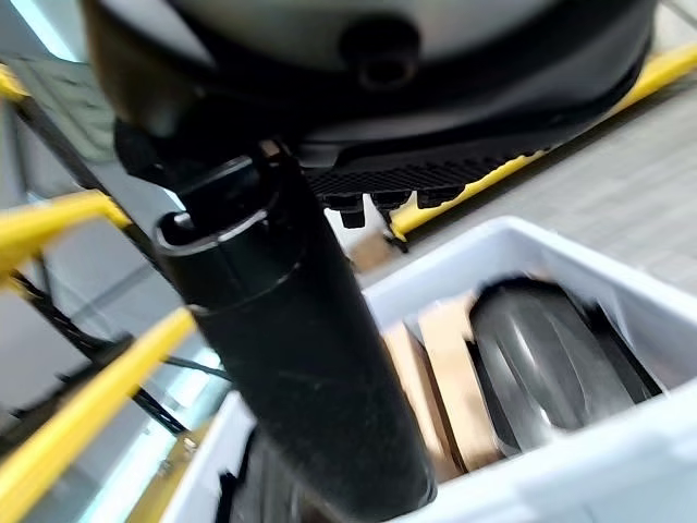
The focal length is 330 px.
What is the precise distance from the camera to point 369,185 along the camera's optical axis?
0.079m

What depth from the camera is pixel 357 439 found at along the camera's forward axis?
72mm

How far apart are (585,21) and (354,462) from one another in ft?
0.281

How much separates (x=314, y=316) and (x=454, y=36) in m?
0.048

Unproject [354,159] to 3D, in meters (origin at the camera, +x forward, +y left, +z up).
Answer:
(0.061, -0.001, 0.021)

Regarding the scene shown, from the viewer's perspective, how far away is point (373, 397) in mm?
71

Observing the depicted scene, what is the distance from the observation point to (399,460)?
0.260 ft

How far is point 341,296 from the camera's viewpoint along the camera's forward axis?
6.6 centimetres

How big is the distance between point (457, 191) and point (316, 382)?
0.254 feet

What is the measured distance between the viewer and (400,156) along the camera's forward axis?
61mm

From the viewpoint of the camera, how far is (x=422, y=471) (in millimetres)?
88

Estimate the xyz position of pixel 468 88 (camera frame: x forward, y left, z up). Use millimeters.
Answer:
(49, -18, 27)

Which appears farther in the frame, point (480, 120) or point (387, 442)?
point (387, 442)

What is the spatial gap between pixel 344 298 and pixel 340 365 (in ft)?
0.045

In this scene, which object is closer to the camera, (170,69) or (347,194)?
(170,69)

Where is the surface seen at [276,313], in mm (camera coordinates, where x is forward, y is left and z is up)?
(60, 13, -8)

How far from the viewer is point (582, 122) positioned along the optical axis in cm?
5.4

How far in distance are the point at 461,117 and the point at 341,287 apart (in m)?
0.037

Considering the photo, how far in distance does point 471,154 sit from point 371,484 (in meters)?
0.077

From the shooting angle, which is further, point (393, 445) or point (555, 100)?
point (393, 445)

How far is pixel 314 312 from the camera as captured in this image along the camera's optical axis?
6.2 cm
